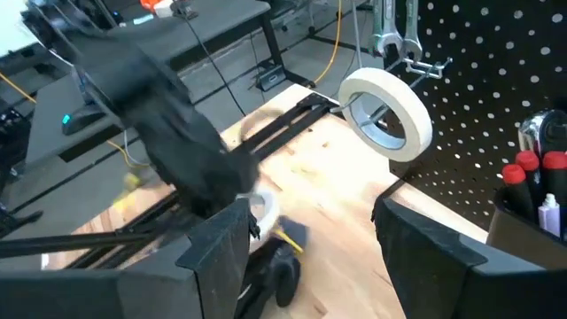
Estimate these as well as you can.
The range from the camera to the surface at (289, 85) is 251.7cm.
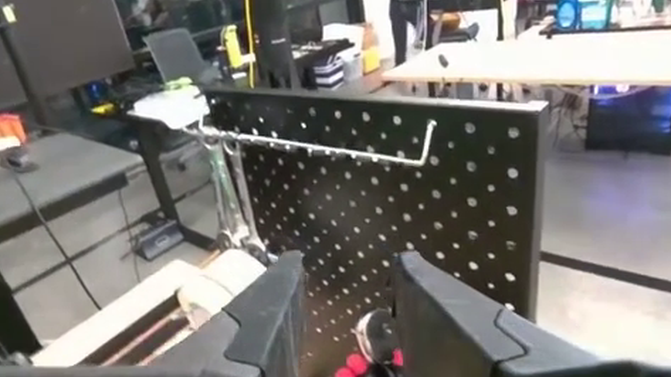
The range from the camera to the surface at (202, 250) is 258.5cm.
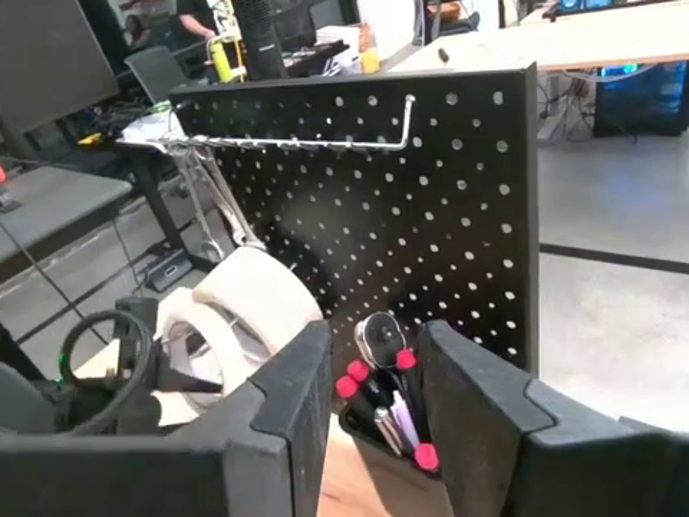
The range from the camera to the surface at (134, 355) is 34.6cm.
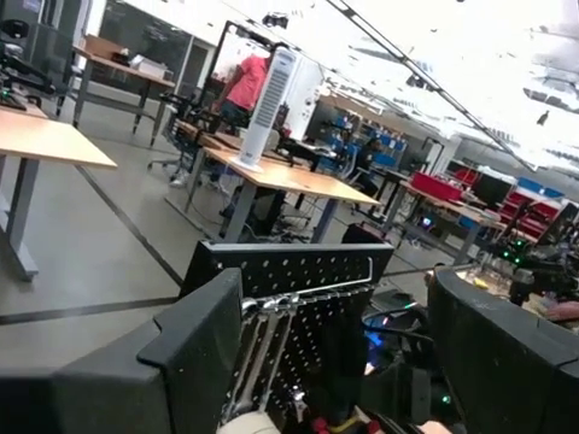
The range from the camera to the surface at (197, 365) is 7.0cm.
